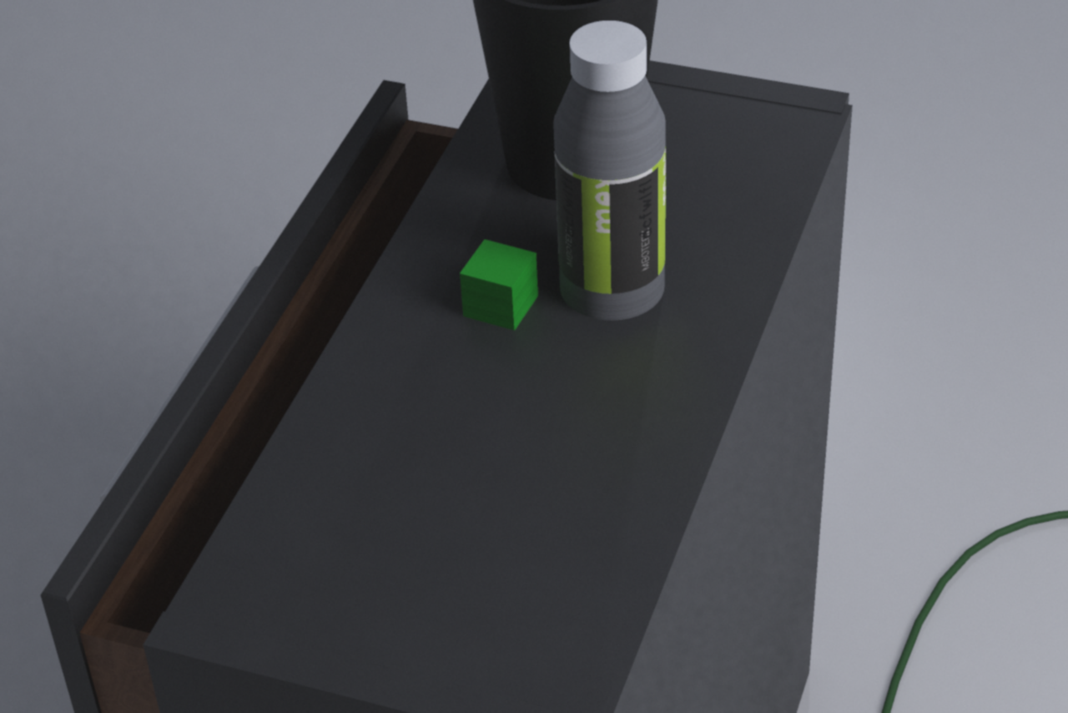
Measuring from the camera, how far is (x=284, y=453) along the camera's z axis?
2.841ft

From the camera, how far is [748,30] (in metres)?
1.81

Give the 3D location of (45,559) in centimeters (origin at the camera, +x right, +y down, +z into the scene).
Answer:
(-31.6, 13.2, 140.0)

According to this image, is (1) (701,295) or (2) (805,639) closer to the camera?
(1) (701,295)

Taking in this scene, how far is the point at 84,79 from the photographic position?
1798 millimetres

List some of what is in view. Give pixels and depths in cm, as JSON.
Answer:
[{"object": "block", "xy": [499, 285], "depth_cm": 90.1}]

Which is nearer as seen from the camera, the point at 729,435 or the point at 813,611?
the point at 729,435

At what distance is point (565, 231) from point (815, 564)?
1.325ft

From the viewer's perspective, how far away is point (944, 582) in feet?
4.43

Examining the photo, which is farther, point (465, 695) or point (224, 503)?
point (224, 503)

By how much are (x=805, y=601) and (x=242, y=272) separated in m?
0.57

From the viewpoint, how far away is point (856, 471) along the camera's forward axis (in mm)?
1432

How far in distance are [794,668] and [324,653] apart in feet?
1.66

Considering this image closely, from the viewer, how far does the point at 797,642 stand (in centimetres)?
122.3

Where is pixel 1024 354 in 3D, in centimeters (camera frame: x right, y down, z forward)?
(34.2, -0.1, 150.9)

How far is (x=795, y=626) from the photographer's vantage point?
1202 millimetres

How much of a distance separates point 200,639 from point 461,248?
0.785ft

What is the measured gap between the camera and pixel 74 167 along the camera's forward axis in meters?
1.71
